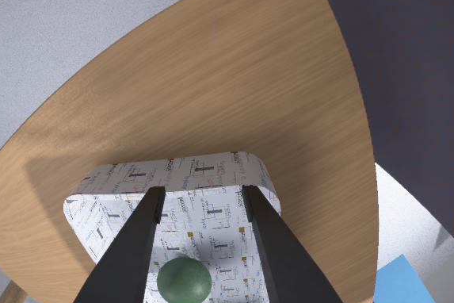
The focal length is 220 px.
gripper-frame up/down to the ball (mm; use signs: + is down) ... 122
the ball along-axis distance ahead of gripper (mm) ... 11
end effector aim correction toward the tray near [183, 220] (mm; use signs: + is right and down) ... [-19, 80]
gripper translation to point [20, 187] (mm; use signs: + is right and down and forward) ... [-221, 70, 67]
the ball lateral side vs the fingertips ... left
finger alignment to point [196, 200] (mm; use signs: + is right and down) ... [-6, 54]
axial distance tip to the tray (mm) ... 55
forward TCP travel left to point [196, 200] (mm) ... 55
